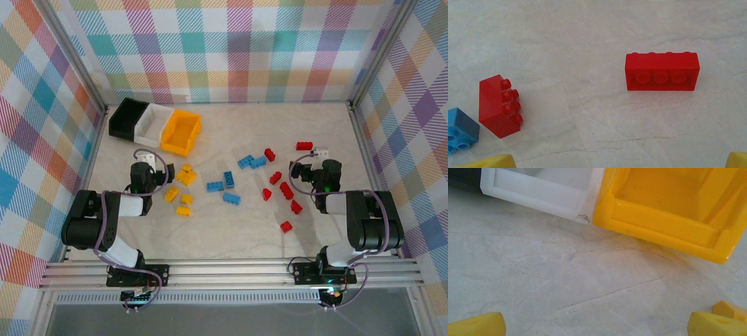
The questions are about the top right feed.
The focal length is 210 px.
the long red brick near column 662, row 71 height off gripper centerline, wrist view - 2 millimeters up.
the smaller red brick near column 499, row 105 lateral side vs the fingertips - Left.
the smaller red brick near column 499, row 105 depth along approach from fingertips - 79 millimeters.
the blue brick near column 459, row 132 camera range - 172 millimeters.
left/right shift for the blue brick near column 459, row 132 - 132 millimeters left.
fingertip approach offset of the long red brick near column 662, row 71 - 102 millimeters.
side offset from the gripper to the long red brick near column 662, row 71 - 38 millimeters right.
